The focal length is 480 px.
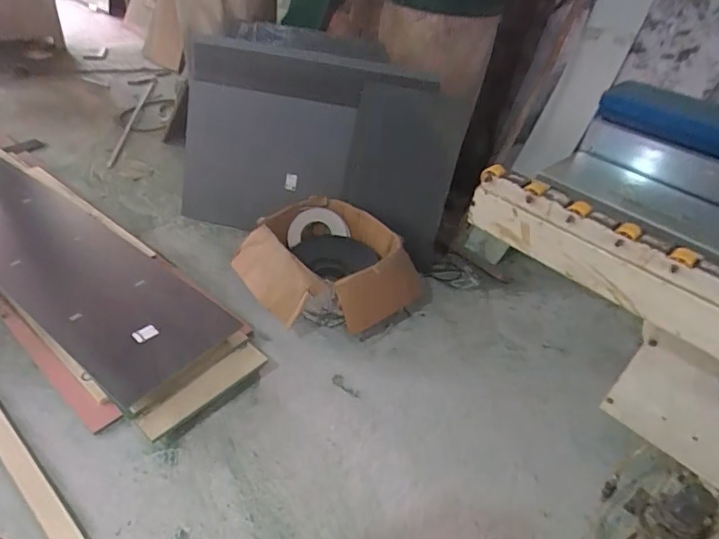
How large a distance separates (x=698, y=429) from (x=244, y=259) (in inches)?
53.93

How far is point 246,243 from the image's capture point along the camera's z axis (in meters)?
1.72

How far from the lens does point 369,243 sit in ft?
6.21

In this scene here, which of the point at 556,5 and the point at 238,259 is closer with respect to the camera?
the point at 238,259

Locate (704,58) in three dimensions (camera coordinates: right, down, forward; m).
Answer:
(1.176, -0.721, 1.724)

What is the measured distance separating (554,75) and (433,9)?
0.55 metres

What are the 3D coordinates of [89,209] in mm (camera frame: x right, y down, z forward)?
(-1086, -240, 1842)

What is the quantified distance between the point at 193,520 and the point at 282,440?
11.76 inches

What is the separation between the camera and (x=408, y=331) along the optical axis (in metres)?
1.73

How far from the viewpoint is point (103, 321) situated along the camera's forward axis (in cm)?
142.3

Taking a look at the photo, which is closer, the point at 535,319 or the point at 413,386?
the point at 413,386

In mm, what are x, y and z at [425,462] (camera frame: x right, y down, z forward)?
(175, 523, 1308)

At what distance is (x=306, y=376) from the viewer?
4.928 feet

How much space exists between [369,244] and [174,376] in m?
0.91

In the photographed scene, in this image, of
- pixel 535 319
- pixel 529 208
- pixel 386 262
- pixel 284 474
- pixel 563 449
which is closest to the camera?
pixel 529 208

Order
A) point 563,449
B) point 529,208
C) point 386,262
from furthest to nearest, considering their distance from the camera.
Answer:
point 386,262 → point 563,449 → point 529,208

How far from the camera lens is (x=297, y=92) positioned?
1.97 metres

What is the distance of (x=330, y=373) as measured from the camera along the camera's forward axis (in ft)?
4.99

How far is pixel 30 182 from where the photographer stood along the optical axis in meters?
1.98

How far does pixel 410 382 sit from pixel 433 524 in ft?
1.46

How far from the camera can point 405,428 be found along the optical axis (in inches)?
54.30

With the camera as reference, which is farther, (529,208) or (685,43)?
(685,43)

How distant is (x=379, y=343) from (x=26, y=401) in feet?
3.52
